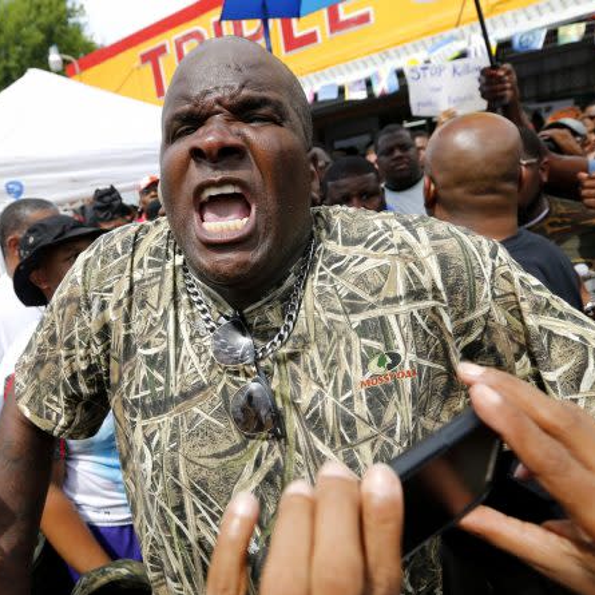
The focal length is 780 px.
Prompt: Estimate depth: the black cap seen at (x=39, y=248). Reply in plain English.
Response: The black cap seen at (x=39, y=248) sits 72.0 inches from the camera.

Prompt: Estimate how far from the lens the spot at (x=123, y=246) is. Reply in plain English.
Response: The spot at (x=123, y=246) sits 41.4 inches from the camera.

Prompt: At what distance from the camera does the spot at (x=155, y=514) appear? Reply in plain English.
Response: The scene depth at the spot at (x=155, y=514) is 37.9 inches.

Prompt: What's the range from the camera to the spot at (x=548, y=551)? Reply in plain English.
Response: From the lens, the spot at (x=548, y=551) is about 27.5 inches away.

